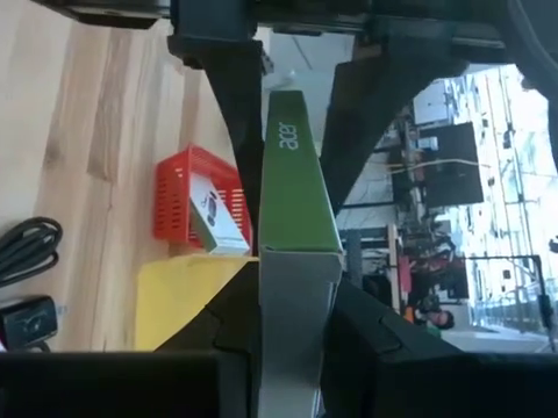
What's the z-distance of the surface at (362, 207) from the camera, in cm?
339.8 cm
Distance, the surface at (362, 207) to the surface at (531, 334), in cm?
166.1 cm
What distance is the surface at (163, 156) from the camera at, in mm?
448 mm
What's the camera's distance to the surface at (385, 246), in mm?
3179 mm
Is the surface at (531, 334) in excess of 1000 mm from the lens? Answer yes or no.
yes
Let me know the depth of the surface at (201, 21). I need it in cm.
11.8 cm
